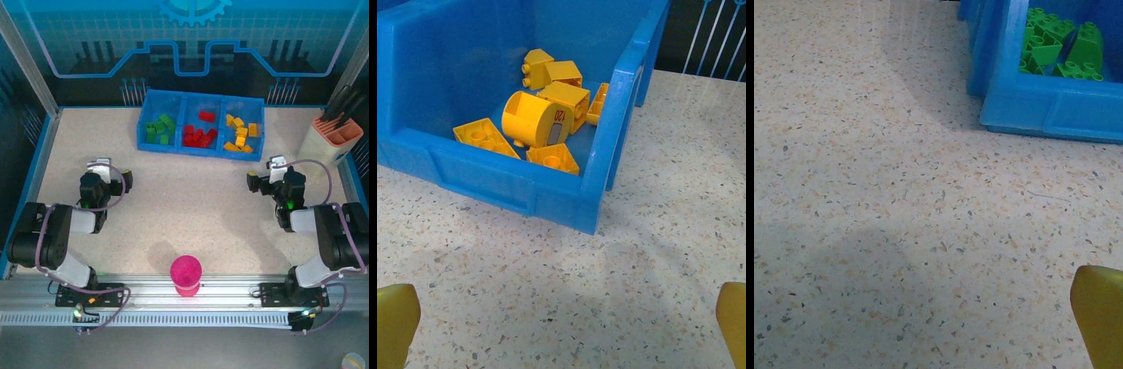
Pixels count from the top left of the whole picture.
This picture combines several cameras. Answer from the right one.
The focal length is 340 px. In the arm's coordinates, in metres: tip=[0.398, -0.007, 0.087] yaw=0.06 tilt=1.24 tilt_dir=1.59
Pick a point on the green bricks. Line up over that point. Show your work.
Green bricks: pixel (1058, 44)
Going straight down, the gripper lands at: (886, 357)
Gap right in the image ≈ 0.142 m
Gap up in the image ≈ 0.238 m
Image right, in the arm's axes = (cos(yaw), sin(yaw)) = (cos(0.06), sin(0.06)) = (0.998, 0.060)
Image up, in the arm's axes = (-sin(yaw), cos(yaw)) = (-0.060, 0.998)
Move = gap right · image right + gap up · image up = 0.142 · (0.998, 0.060) + 0.238 · (-0.060, 0.998) = (0.127, 0.246) m
Goal = tip + move = (0.398, -0.007) + (0.127, 0.246) = (0.525, 0.239) m
Length of the move = √(0.127² + 0.246²) = 0.277 m
Lined up before the move (within 0.02 m)? 0.277 ≥ 0.02, so no
